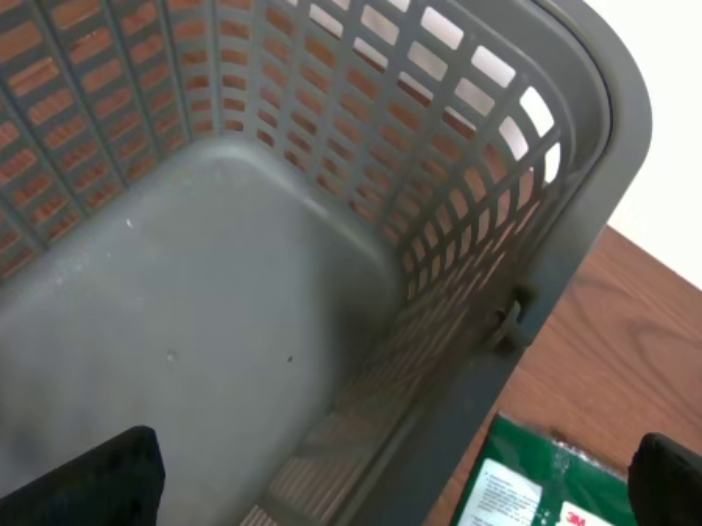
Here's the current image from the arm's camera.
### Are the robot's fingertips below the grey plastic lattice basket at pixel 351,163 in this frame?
yes

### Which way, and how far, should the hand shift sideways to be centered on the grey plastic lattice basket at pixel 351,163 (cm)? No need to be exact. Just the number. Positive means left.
+4

